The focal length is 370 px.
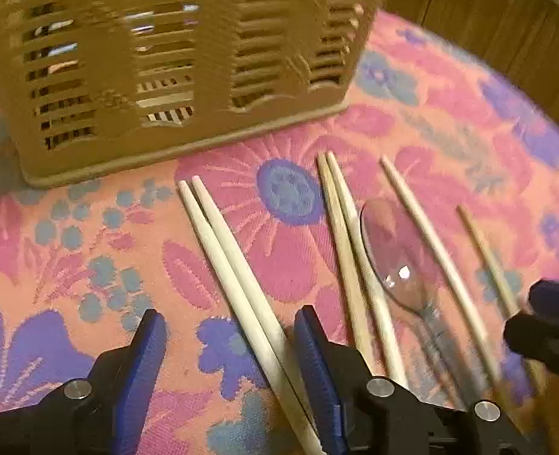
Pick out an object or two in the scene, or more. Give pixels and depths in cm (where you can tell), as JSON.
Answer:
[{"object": "single stick", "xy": [434, 243], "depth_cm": 16.4}, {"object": "brown slatted basket", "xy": [171, 9], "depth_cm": 10.9}, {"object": "clear plastic spoon", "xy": [393, 251]}]

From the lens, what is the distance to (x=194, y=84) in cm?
14.3

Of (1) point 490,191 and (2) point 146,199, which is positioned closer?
(2) point 146,199

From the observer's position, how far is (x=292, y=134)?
0.625 ft

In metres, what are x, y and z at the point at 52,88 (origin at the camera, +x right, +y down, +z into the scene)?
(-0.083, -0.053, 0.112)

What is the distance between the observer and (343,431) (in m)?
0.070

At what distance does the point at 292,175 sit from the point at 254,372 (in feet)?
0.303

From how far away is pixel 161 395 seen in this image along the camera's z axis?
0.111m

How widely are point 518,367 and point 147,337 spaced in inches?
6.39

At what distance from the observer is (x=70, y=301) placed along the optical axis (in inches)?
4.77

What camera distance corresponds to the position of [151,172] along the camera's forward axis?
161 mm

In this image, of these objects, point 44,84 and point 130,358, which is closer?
point 130,358

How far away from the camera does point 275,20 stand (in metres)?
0.135

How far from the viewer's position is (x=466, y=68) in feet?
0.948

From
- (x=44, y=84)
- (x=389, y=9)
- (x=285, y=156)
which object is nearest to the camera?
(x=44, y=84)

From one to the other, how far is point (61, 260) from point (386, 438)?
13.1cm

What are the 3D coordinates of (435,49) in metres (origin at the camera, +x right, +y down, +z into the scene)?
(0.150, -0.164, 0.296)

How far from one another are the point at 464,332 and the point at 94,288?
0.156m
